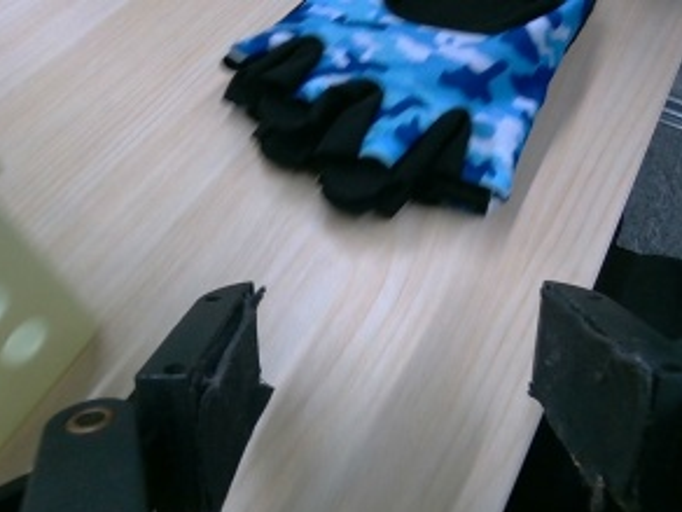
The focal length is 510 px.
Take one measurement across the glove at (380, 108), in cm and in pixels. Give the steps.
Actual span ≈ 8.9 cm
Opposite edges: (244, 108), (538, 108)
Apparent span = 538 - 244 = 294 px
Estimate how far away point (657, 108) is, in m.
0.177
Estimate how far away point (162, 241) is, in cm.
14.0
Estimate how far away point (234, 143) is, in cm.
15.9
